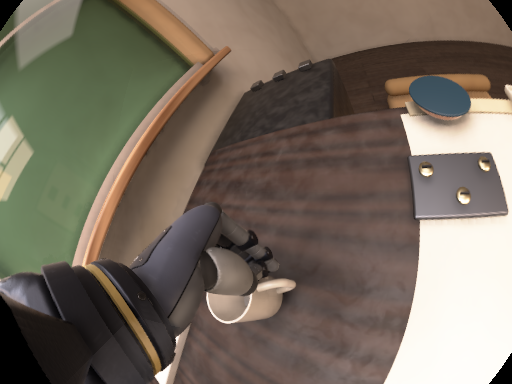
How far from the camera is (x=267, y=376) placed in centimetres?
18.0

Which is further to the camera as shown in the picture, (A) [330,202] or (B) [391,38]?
(B) [391,38]

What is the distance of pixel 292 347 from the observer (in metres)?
0.19

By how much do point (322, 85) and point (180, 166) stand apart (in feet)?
2.10

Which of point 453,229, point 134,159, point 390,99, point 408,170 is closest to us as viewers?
point 453,229

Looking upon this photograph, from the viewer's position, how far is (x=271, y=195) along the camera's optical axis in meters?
0.38

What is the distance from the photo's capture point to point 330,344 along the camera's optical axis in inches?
6.64

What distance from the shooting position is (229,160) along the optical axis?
55.4cm

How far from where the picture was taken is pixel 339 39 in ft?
5.61

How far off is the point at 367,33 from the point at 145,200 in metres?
3.00

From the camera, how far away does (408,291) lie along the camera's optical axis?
14.6 centimetres

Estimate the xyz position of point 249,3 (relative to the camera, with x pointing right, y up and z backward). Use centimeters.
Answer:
(-6.3, 183.0, -108.4)

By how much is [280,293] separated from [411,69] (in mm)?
2278

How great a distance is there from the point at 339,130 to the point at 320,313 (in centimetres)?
34.4

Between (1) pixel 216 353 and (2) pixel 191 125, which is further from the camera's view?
(2) pixel 191 125

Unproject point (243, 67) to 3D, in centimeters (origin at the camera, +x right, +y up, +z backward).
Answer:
(-8.3, 82.6, -101.1)

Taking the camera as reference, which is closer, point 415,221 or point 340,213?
point 415,221

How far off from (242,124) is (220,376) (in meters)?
0.84

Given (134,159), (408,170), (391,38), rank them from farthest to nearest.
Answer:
1. (391,38)
2. (134,159)
3. (408,170)

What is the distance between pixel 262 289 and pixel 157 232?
22.54 inches

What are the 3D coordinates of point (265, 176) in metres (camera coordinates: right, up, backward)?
(0.022, 0.035, -0.415)

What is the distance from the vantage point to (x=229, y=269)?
0.10m

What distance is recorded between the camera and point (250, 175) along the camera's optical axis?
1.480ft
